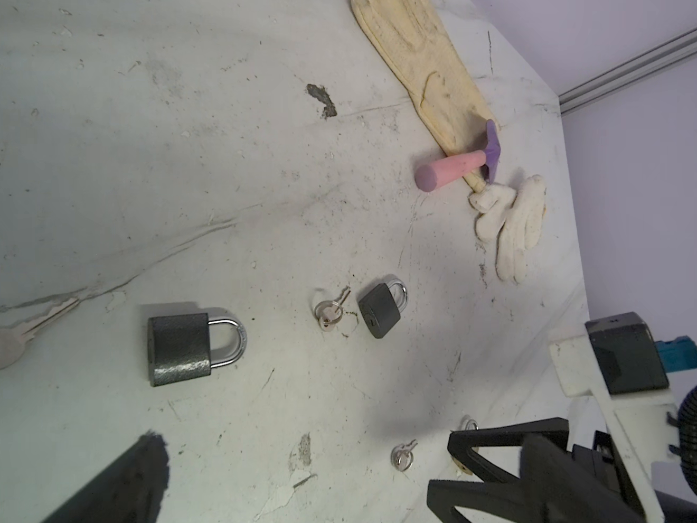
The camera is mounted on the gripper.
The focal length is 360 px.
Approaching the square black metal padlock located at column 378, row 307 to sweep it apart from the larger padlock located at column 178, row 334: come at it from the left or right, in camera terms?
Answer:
left
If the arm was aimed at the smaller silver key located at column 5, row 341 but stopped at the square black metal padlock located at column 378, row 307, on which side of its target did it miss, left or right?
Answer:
right
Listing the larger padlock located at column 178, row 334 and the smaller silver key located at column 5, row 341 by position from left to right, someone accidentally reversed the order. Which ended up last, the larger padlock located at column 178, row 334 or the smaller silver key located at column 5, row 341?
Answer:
the smaller silver key
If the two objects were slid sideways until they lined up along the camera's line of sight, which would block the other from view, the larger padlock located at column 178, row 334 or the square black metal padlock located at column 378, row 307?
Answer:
the larger padlock
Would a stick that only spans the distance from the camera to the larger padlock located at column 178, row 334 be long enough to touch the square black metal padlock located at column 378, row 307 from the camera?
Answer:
no
